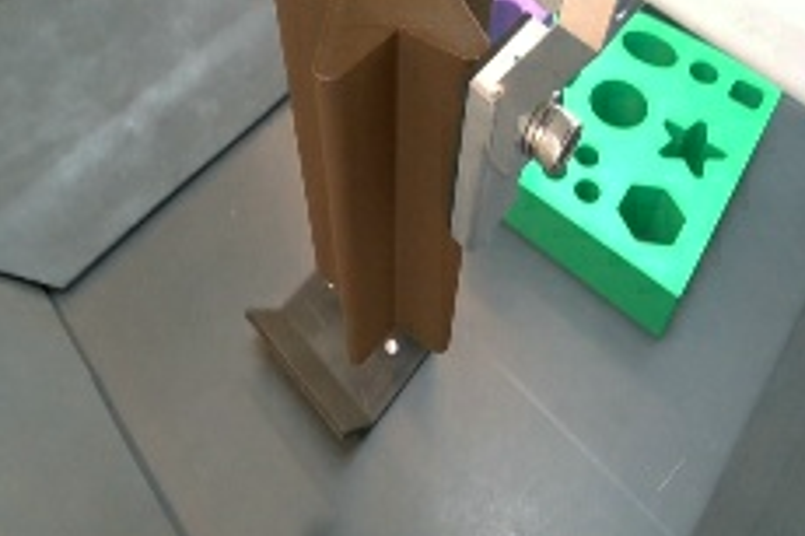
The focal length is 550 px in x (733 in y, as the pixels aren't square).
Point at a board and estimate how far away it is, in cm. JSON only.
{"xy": [642, 173], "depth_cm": 47.0}
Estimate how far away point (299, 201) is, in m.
0.558
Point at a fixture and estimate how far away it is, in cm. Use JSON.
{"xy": [334, 362], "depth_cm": 46.1}
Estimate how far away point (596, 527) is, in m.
0.388
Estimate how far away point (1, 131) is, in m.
0.511
